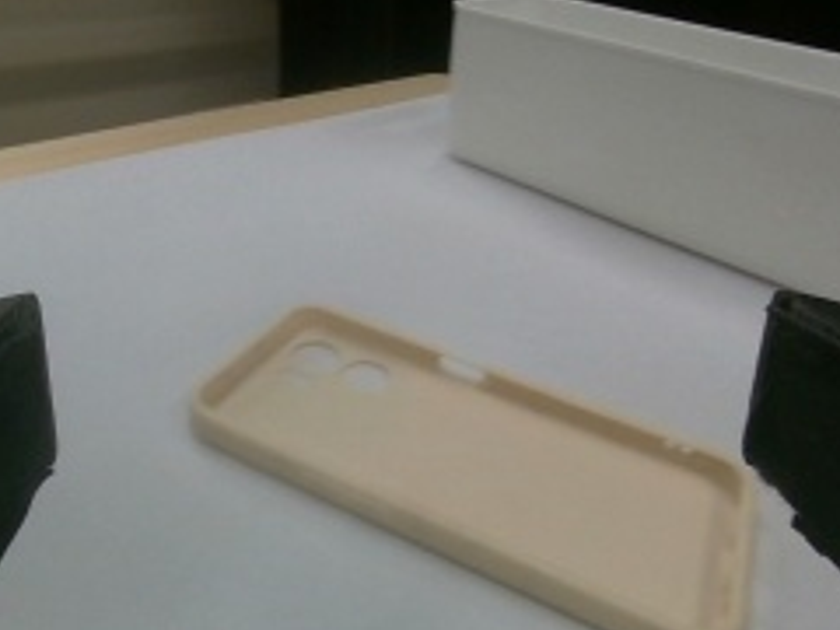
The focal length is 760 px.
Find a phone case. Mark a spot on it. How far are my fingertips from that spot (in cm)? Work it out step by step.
Where the fingertips would meet: at (384, 327), depth ≈ 11.4 cm
Phone case: at (488, 470), depth ≈ 24.3 cm
Ahead = object depth − fingertip depth = 24.3 − 11.4 = 12.9 cm
Right of the fingertips ≈ 4.4 cm
Down from the fingertips ≈ 5.4 cm
Distance = √(ahead² + right² + down²) = √(12.9² + 4.4² + 5.4²) = 14.7 cm
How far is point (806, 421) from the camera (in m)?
0.08
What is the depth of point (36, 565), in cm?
19.9
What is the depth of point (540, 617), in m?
0.20
